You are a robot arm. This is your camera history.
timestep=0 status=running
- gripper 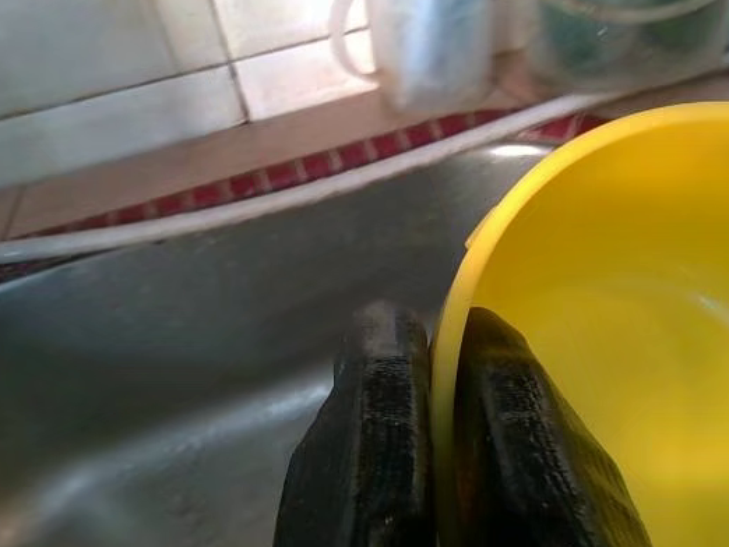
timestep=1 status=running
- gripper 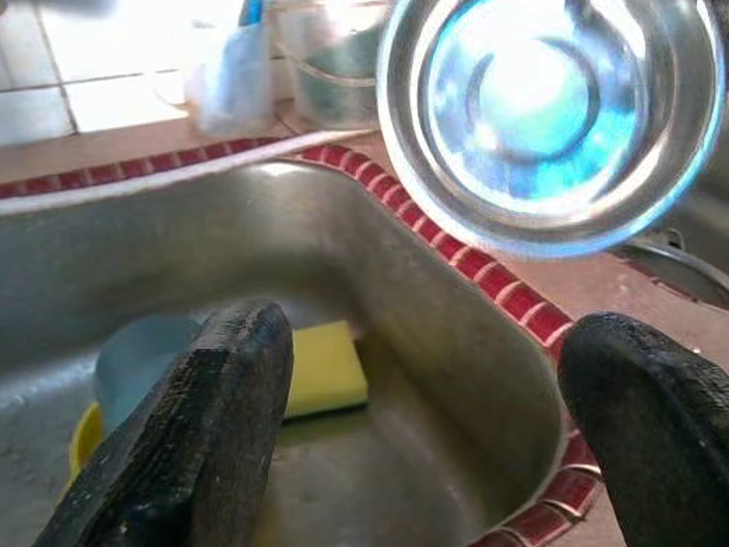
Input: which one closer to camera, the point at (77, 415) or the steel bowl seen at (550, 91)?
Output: The steel bowl seen at (550, 91)
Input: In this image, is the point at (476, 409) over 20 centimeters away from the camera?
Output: Yep
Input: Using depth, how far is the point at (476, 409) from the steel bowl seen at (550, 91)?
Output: About 18.7 centimeters
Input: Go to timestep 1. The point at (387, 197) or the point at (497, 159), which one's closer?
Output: The point at (497, 159)
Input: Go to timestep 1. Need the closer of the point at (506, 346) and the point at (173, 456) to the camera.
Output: The point at (173, 456)
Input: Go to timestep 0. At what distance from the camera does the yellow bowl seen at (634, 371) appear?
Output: About 13.1 centimeters
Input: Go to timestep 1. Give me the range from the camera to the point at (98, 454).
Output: About 6.8 centimeters
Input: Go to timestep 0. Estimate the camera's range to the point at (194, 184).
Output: About 30.3 centimeters
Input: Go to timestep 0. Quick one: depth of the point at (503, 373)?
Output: About 6.9 centimeters
